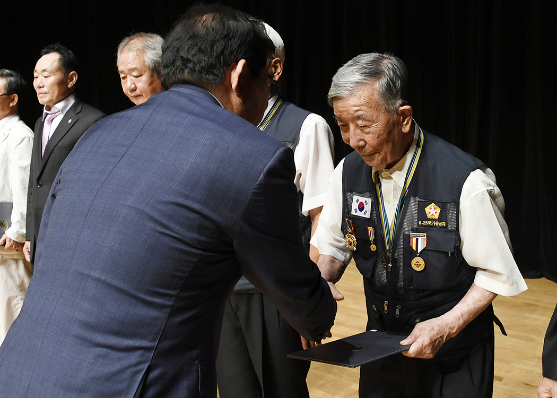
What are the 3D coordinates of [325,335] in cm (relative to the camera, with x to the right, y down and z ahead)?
(13, 37, 142)

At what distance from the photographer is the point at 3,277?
327 centimetres

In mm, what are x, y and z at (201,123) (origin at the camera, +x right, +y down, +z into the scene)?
(-151, -148, 1021)

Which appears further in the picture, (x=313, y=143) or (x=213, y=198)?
(x=313, y=143)

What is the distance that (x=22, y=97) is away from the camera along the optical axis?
3631 mm

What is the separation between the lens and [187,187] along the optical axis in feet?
3.17

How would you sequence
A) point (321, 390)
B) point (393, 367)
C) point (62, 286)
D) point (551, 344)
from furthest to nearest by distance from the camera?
1. point (321, 390)
2. point (393, 367)
3. point (551, 344)
4. point (62, 286)

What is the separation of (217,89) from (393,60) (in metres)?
0.68

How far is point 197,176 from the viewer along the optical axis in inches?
38.2

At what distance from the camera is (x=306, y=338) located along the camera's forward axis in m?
1.26

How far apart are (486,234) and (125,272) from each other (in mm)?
972

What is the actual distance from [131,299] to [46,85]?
259 centimetres

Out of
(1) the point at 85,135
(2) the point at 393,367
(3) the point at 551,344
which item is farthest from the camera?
(2) the point at 393,367

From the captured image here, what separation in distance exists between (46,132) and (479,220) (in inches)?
104

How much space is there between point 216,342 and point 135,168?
41 cm

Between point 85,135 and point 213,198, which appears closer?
point 213,198

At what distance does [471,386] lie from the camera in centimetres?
156

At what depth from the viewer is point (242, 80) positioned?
114 centimetres

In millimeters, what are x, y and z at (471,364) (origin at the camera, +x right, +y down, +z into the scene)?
(583, 498, 1571)

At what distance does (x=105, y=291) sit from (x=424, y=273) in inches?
37.5

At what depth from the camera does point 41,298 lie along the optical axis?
99 cm

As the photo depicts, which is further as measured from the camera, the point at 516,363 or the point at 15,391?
the point at 516,363

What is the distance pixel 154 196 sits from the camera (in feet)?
3.16
